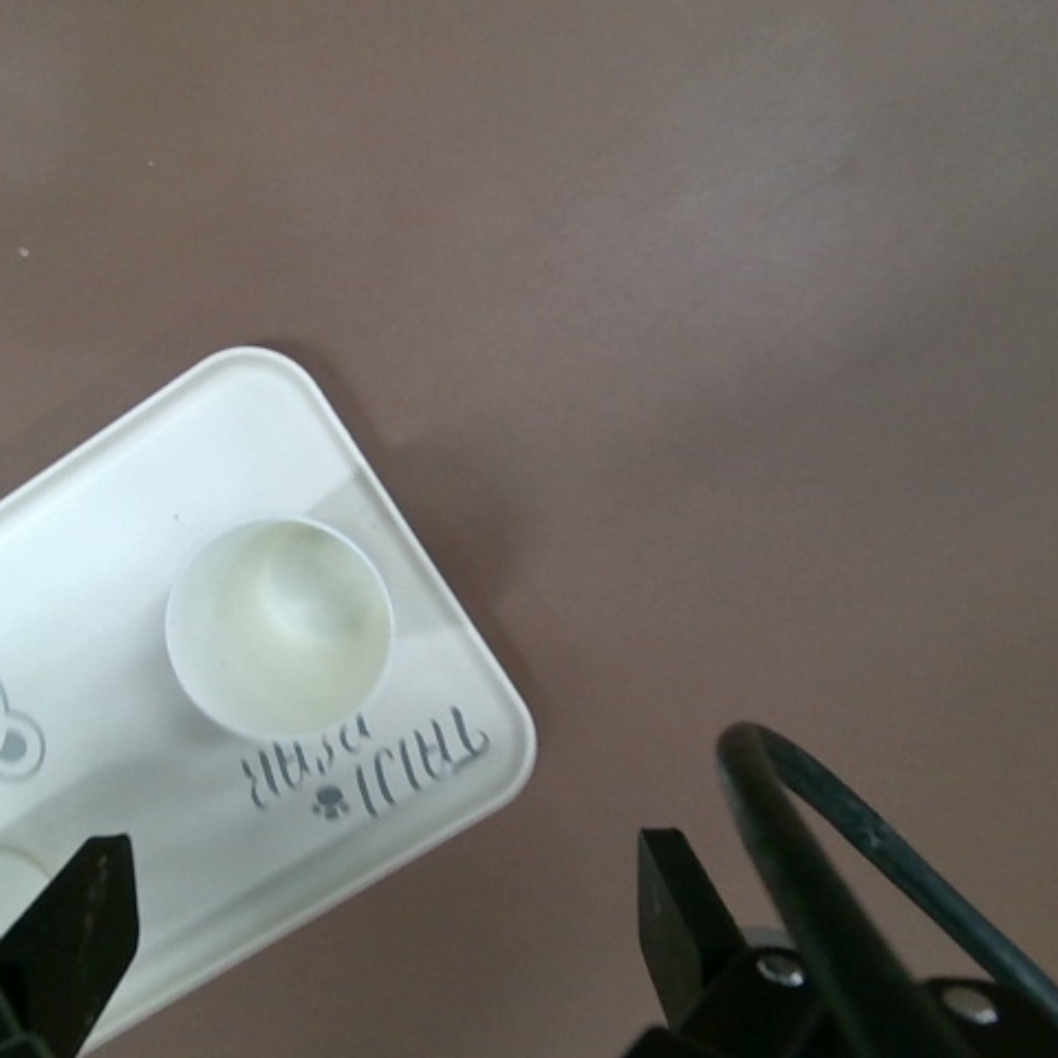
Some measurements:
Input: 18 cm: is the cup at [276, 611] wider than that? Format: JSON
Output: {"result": false}
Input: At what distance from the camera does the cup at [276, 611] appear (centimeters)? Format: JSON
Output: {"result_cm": 36.1}
